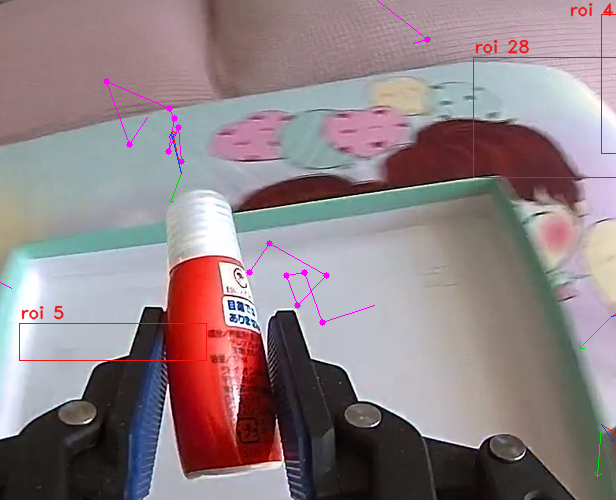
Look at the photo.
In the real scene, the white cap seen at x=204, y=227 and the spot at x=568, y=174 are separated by 11.0 inches, point to point.
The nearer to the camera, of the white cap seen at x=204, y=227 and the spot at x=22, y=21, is the white cap seen at x=204, y=227.
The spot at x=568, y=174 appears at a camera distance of 11.8 inches.
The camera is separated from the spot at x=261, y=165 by 13.0 inches.
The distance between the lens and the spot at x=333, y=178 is 12.4 inches.
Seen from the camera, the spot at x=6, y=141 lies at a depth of 15.7 inches.
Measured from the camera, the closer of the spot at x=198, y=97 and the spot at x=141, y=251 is the spot at x=141, y=251.
